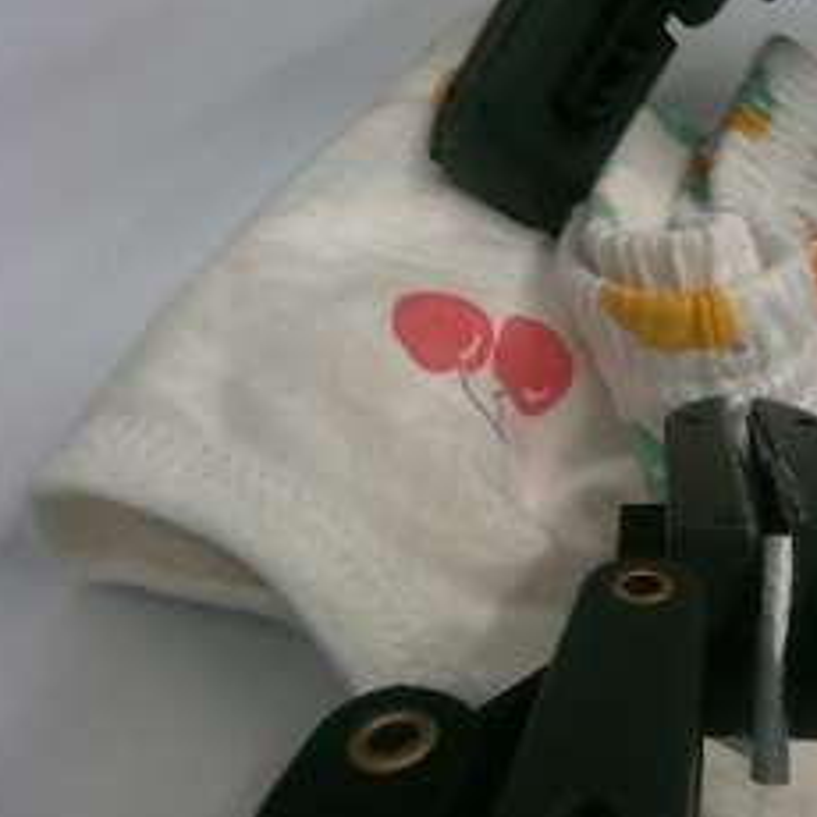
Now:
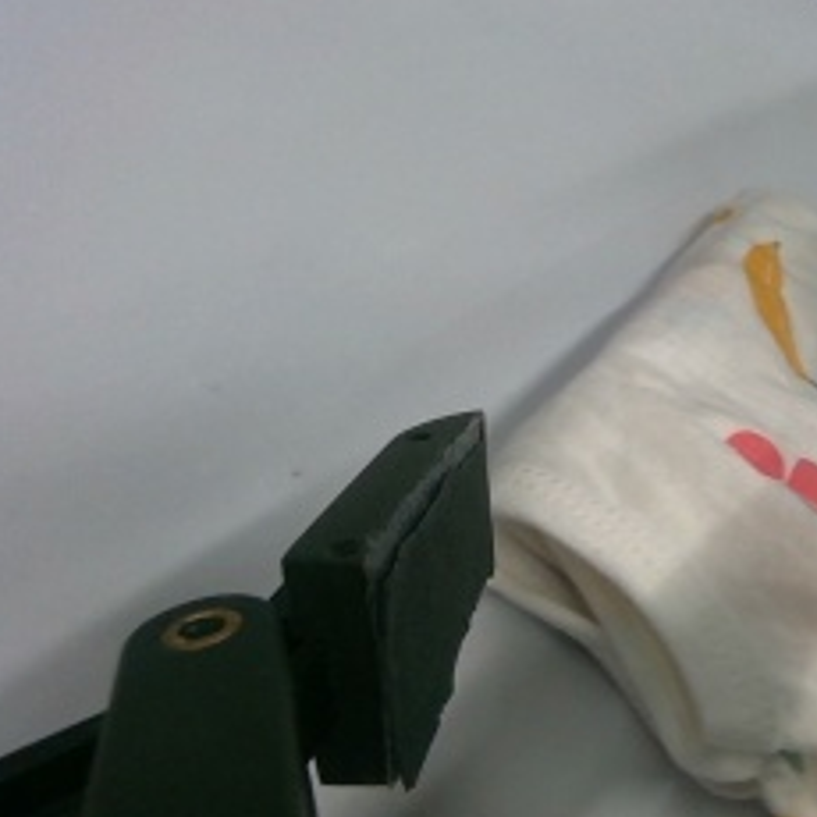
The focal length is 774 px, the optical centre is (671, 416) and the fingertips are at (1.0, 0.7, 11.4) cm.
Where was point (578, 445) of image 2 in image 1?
[169, 376]
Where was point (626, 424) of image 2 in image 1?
[236, 335]
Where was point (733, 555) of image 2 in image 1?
[388, 469]
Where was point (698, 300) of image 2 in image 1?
[359, 156]
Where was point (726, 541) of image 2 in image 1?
[376, 453]
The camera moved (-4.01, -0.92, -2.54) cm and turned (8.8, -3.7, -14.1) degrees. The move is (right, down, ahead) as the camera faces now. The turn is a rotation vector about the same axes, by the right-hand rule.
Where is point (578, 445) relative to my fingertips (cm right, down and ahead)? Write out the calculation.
Same point in image 1: (169, 376)
Lens distortion: small
Without the rotation = (169, 376) rotated by (-8.8, 3.7, 14.1) degrees = (250, 383)
Shift in x = 250 - 578 = -328 px
Pixels from centre = 250 - 671 = -421 px
Depth = (focal length × move right - pixels from centre × move ahead) / shift = (774 × (-4.01) - (-421) × (-2.54)) / (-328) = (-3103.74 - 1069.34) / (-328) = -4173.08 / (-328) = 12.7 cm
Right of the camera = (x - centre x) × depth / focal length = (578 - 671) × 12.7 / 774 = -1.5 cm
Down from the camera = (y - centre y) × depth / focal length = (445 - 416) × 12.7 / 774 = 0.5 cm
From the fingertips = (right, down, depth) - fingertips = (-1.5, 0.5, 12.7) - (1.0, 0.7, 11.4) = (-2.5, -0.2, 1.3) cm
Between the fingers? maybe
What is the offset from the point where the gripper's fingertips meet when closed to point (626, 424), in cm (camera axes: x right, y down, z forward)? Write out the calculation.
Same point in image 1: (236, 335)
Lens distortion: small
Without the rotation = (236, 335) rotated by (-8.8, 3.7, 14.1) degrees = (321, 361)
Shift in x = 321 - 626 = -305 px
Pixels from centre = 321 - 671 = -350 px
Depth = (focal length × move right - pixels from centre × move ahead) / shift = (774 × (-4.01) - (-350) × (-2.54)) / (-305) = (-3103.74 - 889) / (-305) = -3992.74 / (-305) = 13.1 cm
Right of the camera = (x - centre x) × depth / focal length = (626 - 671) × 13.1 / 774 = -0.8 cm
Down from the camera = (y - centre y) × depth / focal length = (424 - 416) × 13.1 / 774 = 0.1 cm
From the fingertips = (right, down, depth) - fingertips = (-0.8, 0.1, 13.1) - (1.0, 0.7, 11.4) = (-1.8, -0.6, 1.7) cm
Between the fingers? no
